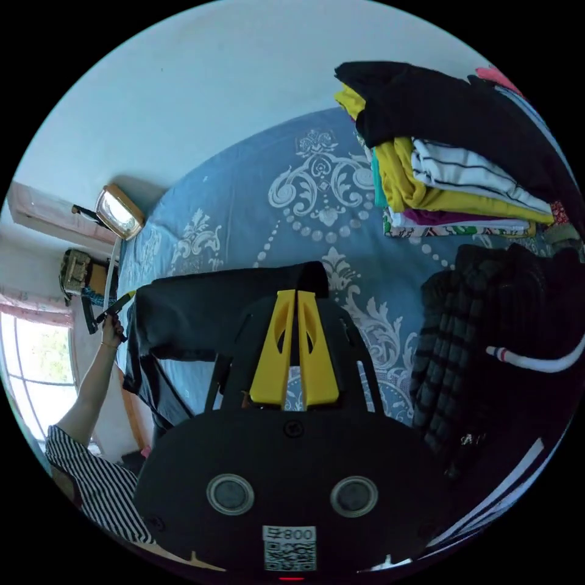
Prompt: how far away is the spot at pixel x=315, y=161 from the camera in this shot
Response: 291 mm.

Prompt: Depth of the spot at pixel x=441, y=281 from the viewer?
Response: 157 mm.

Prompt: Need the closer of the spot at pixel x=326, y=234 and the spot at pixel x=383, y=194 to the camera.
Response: The spot at pixel x=383, y=194.

